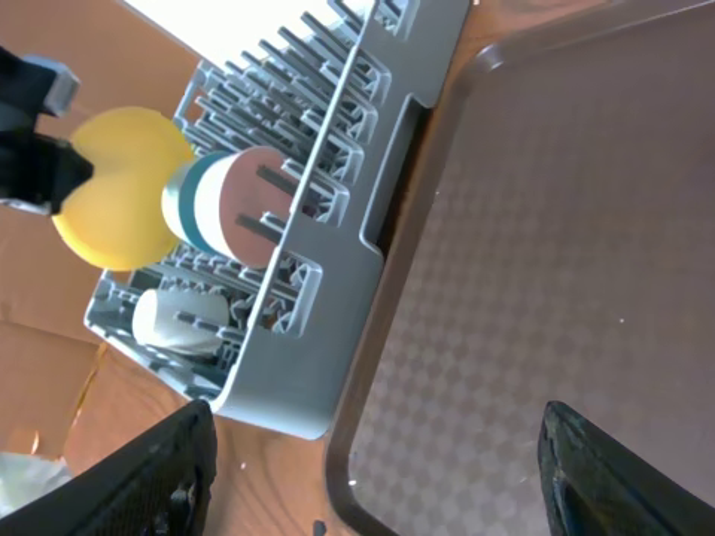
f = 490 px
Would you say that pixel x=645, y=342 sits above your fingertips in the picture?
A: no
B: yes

B

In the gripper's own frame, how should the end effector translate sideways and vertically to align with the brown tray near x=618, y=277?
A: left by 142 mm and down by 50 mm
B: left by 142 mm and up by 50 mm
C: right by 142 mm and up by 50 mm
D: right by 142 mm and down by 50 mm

D

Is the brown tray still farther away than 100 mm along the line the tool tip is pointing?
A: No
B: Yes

B

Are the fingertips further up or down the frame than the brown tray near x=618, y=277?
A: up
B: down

B

